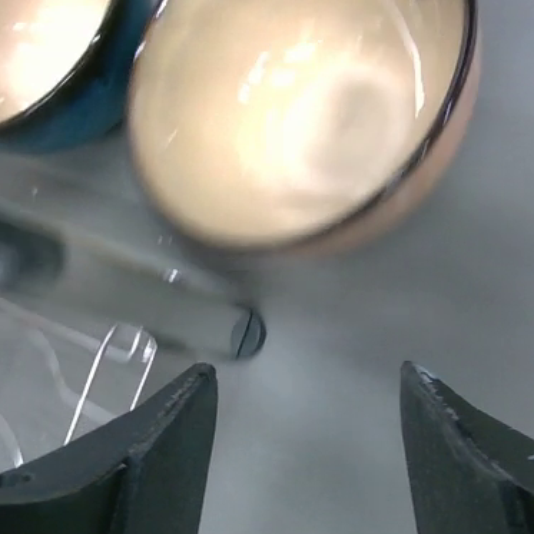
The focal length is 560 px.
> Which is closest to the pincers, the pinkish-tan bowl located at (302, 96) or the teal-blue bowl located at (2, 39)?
The pinkish-tan bowl
